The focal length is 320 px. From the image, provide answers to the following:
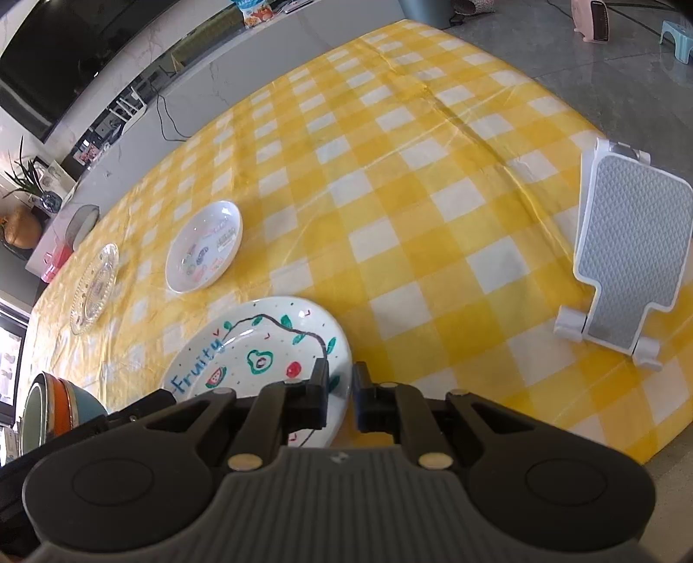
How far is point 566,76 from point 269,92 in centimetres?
94.8

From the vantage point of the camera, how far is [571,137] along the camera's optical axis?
0.568 ft

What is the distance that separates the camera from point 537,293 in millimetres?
149

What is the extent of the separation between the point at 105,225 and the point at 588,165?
66.4 centimetres

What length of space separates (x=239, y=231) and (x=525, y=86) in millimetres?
280

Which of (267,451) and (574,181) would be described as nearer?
(267,451)

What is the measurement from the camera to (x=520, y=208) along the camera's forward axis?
0.172 meters

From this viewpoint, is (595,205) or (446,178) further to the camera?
(446,178)

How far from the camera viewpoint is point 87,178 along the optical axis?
1.339m

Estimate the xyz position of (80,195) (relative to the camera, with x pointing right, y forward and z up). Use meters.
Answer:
(-1.543, 1.393, 0.576)

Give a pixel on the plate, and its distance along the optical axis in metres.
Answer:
(243, 346), 0.188 metres

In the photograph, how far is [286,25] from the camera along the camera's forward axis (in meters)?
1.058

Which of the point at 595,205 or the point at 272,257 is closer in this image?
the point at 595,205

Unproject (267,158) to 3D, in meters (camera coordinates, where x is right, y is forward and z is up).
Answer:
(-0.075, 0.302, 0.134)

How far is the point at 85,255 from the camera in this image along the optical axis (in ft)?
1.512

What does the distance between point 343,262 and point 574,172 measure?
0.559ft

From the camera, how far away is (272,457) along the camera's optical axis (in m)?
0.059

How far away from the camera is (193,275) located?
268 mm
